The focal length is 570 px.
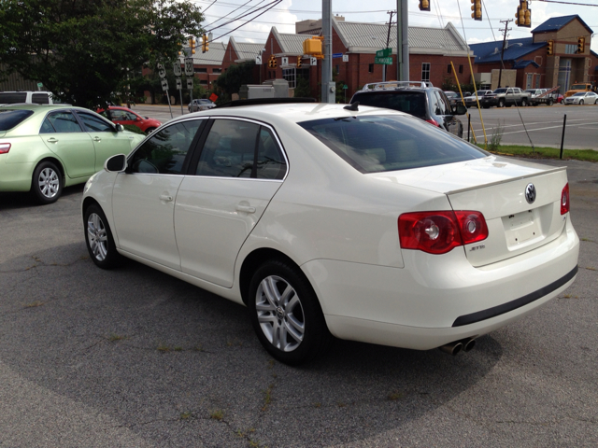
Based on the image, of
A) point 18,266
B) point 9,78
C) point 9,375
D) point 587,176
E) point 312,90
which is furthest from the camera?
point 312,90

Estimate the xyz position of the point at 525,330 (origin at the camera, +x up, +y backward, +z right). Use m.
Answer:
(-0.79, -4.18, 1.67)

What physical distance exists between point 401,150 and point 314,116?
0.65m

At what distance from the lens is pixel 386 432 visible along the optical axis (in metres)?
2.95

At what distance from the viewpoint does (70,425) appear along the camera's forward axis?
10.1 feet

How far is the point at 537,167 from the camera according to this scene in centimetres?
365

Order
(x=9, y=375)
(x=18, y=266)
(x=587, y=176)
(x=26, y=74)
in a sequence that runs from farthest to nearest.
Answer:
1. (x=26, y=74)
2. (x=587, y=176)
3. (x=18, y=266)
4. (x=9, y=375)

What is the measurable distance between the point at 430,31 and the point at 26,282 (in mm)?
71472

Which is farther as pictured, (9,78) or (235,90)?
(235,90)

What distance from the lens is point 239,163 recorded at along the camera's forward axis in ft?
13.1

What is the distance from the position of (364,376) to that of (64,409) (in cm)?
178

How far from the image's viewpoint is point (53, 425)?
10.1ft

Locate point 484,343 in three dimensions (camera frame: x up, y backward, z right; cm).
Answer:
(-84, -398, 130)

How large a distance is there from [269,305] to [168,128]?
6.50ft

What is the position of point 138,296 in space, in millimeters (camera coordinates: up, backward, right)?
(-648, -5074, -1434)

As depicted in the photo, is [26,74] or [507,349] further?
[26,74]

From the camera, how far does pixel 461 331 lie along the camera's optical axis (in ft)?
9.65

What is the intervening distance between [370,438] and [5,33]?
15.6m

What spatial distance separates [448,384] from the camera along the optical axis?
11.3 ft

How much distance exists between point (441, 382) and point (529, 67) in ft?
281

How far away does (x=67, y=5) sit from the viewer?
647 inches

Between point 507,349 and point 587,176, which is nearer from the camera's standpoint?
point 507,349

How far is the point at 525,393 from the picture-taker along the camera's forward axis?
3311 millimetres
